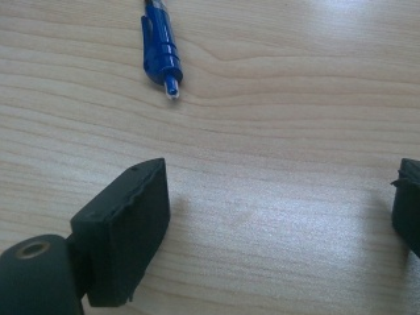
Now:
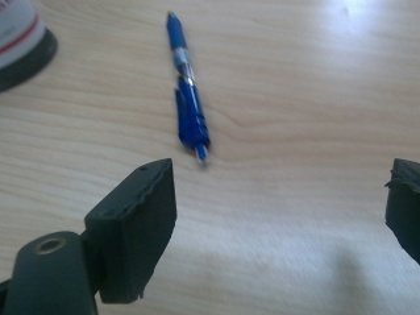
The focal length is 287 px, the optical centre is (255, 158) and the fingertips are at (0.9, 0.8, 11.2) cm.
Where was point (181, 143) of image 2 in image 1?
[147, 77]
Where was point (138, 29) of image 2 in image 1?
out of view
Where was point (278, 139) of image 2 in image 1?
[263, 74]
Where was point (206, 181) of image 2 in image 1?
[177, 120]
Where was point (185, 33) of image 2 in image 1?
out of view
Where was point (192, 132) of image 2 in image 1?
[161, 62]
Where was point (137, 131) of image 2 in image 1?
[96, 64]
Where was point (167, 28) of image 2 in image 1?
out of view
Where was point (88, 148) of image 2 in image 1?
[35, 82]
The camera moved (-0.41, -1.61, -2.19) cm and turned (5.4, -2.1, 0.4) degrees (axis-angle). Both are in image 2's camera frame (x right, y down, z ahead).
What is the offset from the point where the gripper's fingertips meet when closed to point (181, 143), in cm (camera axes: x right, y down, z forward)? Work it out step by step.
Same point in image 1: (147, 77)
Lens distortion: small
Without the rotation = (147, 77) rotated by (-5.4, 2.1, -0.4) degrees = (161, 107)
Disparity in y = 107 - 143 = -36 px
Pixels from centre = 107 - 158 = -51 px
Depth = (focal length · move down - pixels from centre · move ahead) / disparity = (287 · (-1.61) - (-51) · (-2.19)) / (-36) = (-462.07 - 111.69) / (-36) = -573.76 / (-36) = 15.9 cm
Right of the camera = (x - centre x) · depth / focal length = (181 - 255) · 15.9 / 287 = -4.1 cm
Down from the camera = (y - centre y) · depth / focal length = (143 - 158) · 15.9 / 287 = -0.8 cm
From the fingertips = (right, down, depth) - fingertips = (-4.1, -0.8, 15.9) - (0.9, 0.8, 11.2) = (-5.0, -1.6, 4.7) cm
If I closed now, would that point be between the fingertips? no
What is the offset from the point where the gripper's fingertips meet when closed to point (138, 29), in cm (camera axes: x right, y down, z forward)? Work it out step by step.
Same point in image 1: out of view, so can't triangulate
Estimated depth ≈ 22.7 cm
Right of the camera = (x - centre x) · depth / focal length = (138 - 255) · 22.7 / 287 = -9.3 cm
Down from the camera = (y - centre y) · depth / focal length = (29 - 158) · 22.7 / 287 = -10.2 cm
From the fingertips = (right, down, depth) - fingertips = (-9.3, -10.2, 22.7) - (0.9, 0.8, 11.2) = (-10.2, -11.0, 11.5) cm
If I closed now, would that point be between the fingertips? no
